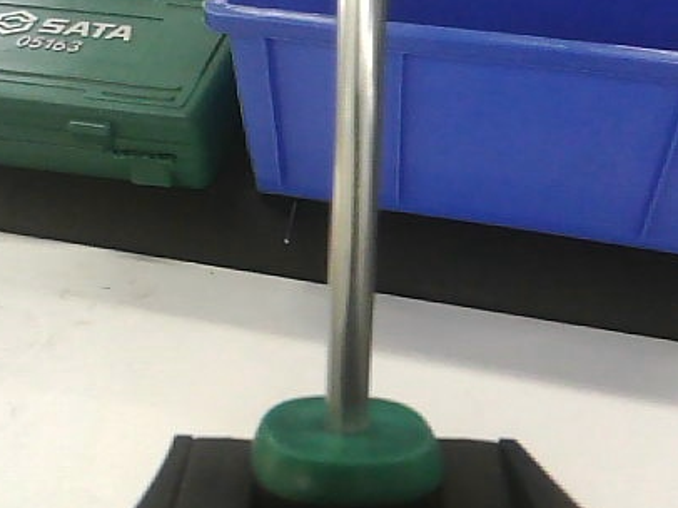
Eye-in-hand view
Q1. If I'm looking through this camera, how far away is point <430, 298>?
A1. ~670 millimeters.

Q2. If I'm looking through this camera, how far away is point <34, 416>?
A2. ~595 millimeters.

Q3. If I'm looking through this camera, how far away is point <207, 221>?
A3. ~711 millimeters.

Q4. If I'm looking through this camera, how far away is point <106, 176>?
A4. ~725 millimeters.

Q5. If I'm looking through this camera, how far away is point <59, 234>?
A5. ~736 millimeters.

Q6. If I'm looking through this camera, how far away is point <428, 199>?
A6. ~668 millimeters.

